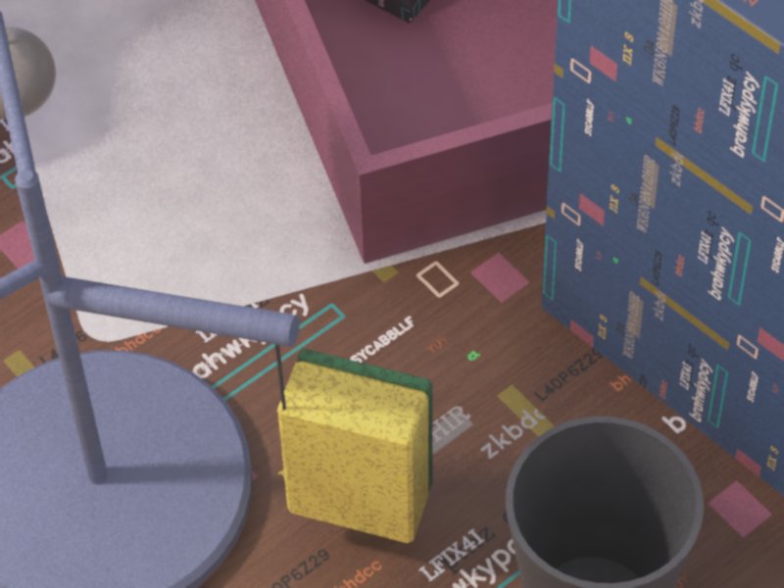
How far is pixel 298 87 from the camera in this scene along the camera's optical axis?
128.7 centimetres

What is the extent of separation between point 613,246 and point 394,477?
0.152 meters

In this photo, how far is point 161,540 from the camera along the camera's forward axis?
3.770 feet

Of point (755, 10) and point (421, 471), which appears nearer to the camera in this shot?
point (755, 10)

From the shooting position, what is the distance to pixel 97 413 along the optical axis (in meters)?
1.188

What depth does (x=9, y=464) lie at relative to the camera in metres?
1.173

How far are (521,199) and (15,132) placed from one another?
1.041ft

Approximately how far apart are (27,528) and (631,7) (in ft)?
1.239

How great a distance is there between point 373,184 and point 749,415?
20.9 centimetres

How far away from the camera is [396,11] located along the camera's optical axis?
132.8cm

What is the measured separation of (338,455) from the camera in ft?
3.549

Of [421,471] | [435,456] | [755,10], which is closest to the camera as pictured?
[755,10]

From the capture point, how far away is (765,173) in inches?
39.60

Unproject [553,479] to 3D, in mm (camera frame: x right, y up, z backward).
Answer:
(71, -81, -1096)

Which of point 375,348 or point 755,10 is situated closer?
point 755,10

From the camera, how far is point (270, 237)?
1.259 metres

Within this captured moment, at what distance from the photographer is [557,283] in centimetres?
120.2

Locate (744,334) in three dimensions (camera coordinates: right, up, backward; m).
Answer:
(0.155, -0.018, -1.101)

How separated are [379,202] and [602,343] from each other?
0.127 metres

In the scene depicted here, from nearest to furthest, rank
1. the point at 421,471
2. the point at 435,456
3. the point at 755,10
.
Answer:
the point at 755,10, the point at 421,471, the point at 435,456

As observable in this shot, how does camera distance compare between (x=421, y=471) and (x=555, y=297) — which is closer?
(x=421, y=471)

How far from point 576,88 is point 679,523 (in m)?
0.193

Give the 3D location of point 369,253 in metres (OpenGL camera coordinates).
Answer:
(-0.011, 0.020, -1.243)
